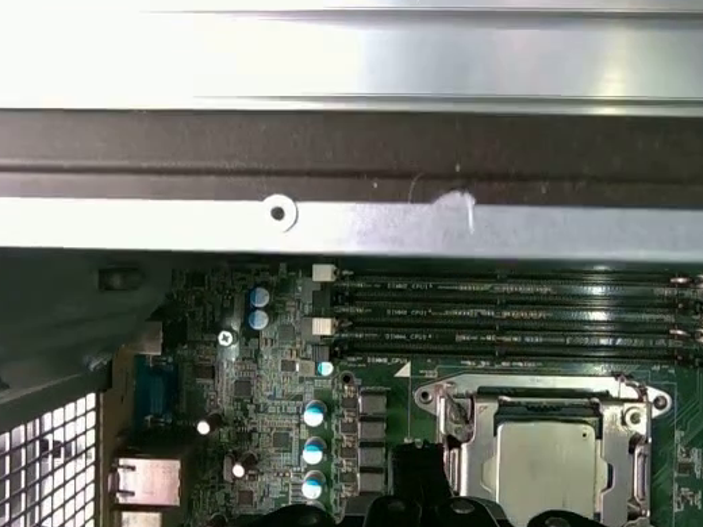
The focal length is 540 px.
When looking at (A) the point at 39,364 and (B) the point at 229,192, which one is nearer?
(B) the point at 229,192

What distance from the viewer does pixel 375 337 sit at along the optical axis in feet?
0.71

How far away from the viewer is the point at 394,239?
0.230 ft

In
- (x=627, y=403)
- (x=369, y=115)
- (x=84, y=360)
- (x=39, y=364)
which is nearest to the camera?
(x=369, y=115)

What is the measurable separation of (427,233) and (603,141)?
0.082 ft

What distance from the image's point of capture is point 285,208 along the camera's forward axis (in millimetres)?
70

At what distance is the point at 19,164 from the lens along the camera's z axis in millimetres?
72

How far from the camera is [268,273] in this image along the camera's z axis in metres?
0.22

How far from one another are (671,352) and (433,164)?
188 millimetres

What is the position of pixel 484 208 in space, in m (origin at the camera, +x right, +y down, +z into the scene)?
(0.017, -0.007, 0.069)

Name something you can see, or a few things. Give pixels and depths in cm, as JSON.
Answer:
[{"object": "cpu cover", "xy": [464, 465], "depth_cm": 21.0}]

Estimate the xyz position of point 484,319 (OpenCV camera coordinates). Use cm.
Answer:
(5.4, 2.3, 21.5)

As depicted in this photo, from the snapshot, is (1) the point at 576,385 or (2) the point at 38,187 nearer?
(2) the point at 38,187

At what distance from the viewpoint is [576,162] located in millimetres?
67

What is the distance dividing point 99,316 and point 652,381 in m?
0.20

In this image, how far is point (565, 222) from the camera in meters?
0.07

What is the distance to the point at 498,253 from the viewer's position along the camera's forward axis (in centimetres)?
6.9

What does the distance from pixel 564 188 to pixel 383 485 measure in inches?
6.87
